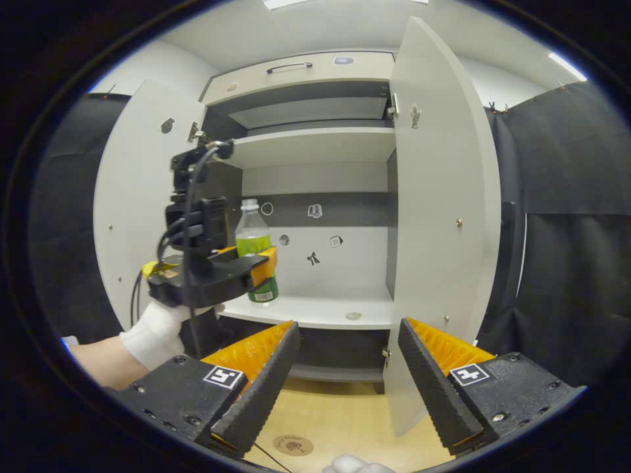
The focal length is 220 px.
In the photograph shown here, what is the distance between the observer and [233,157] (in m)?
0.55

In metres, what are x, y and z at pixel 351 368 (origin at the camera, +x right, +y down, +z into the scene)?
(0.090, 0.438, 0.494)

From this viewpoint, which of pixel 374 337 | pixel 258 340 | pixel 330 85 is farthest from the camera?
pixel 374 337

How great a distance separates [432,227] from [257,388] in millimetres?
236

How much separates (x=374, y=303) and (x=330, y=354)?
253 millimetres

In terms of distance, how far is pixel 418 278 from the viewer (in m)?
0.27

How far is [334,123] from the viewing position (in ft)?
2.12

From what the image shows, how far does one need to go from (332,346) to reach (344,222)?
475 mm

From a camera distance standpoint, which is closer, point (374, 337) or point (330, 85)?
point (330, 85)

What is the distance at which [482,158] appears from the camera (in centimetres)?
10.2

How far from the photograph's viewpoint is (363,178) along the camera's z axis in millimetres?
655

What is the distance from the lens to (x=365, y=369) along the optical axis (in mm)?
482

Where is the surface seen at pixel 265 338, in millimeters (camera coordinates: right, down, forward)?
(-34, 74, 119)

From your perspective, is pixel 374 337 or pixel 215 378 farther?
pixel 374 337

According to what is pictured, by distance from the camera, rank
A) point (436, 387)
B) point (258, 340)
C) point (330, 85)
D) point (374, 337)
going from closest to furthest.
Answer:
point (436, 387) → point (258, 340) → point (330, 85) → point (374, 337)

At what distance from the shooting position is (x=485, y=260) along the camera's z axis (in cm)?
11.0

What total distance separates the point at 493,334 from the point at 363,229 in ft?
3.54

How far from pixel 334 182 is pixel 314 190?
71mm

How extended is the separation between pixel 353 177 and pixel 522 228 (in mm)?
926

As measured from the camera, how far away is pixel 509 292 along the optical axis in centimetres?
71.6

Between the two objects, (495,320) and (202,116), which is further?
(495,320)

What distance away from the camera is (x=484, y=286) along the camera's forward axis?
11.1cm

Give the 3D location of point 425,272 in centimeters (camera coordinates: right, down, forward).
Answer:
(13.9, 5.2, 23.7)
